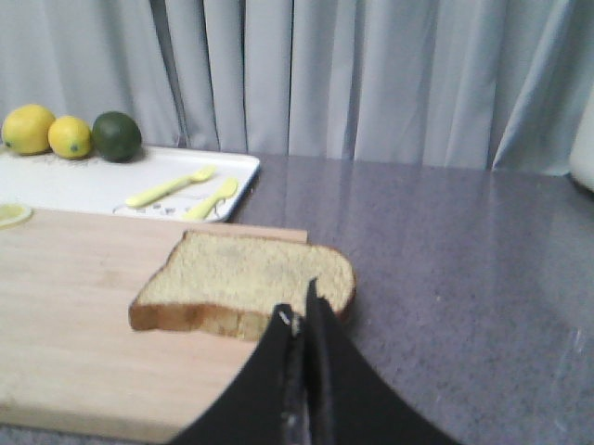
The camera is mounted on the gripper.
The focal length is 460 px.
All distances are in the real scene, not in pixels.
Straight-line distance, the spot at pixel (x=471, y=336) to the spot at pixel (x=232, y=19): 0.590 m.
From where the picture was taken, the spot at pixel (x=471, y=336) is about 0.330 m away.
Relative to the camera, the spot at pixel (x=232, y=19) sits at a depth of 0.714 m.
The spot at pixel (x=24, y=133) and the spot at pixel (x=53, y=199) are 0.192 m apart.
From the camera's viewpoint, the farther of the spot at pixel (x=56, y=90) and the spot at pixel (x=24, y=133) is the spot at pixel (x=56, y=90).
